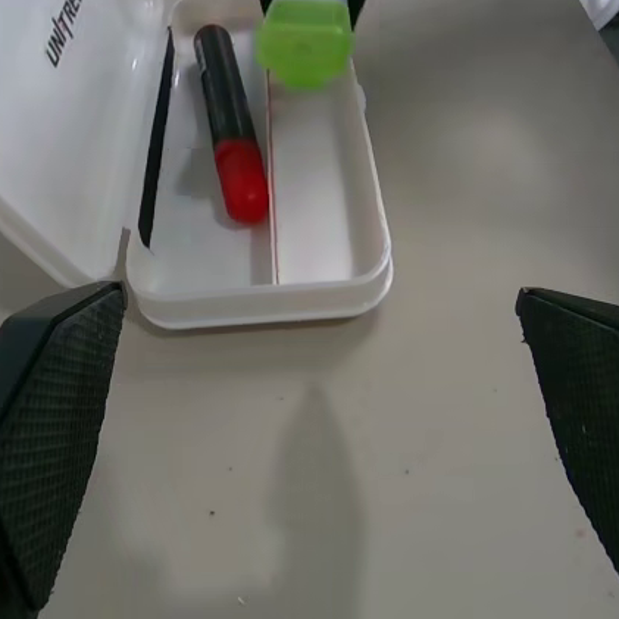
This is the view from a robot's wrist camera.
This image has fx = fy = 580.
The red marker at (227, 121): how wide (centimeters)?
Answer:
Around 1.6 centimeters, I'd say.
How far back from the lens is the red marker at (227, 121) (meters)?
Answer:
About 0.226 meters.
